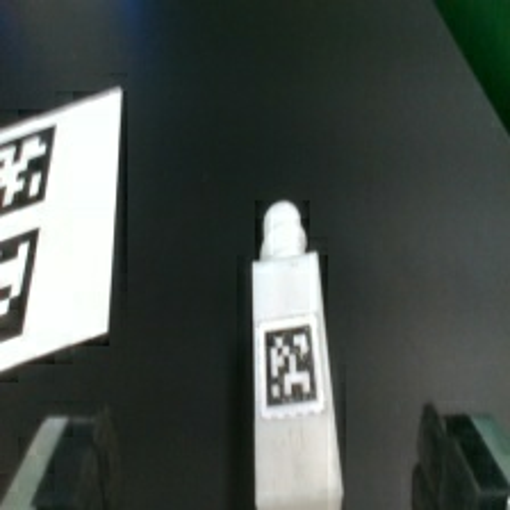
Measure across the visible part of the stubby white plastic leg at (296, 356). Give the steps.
Actual size ≈ 2.8 cm
Edge pixels: (256, 356), (327, 356)
Apparent size = 327 - 256 = 71 px
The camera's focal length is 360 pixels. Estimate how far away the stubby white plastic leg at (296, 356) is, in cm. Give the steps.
Depth = focal length * actual size / apparent size = 360 * 2.8 / 71 = 14.2 cm
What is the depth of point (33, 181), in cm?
25.6
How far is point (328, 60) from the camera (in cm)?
27.0
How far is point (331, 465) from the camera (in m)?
0.127
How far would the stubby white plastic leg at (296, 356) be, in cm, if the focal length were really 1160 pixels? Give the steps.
Depth = focal length * actual size / apparent size = 1160 * 2.8 / 71 = 45.7 cm
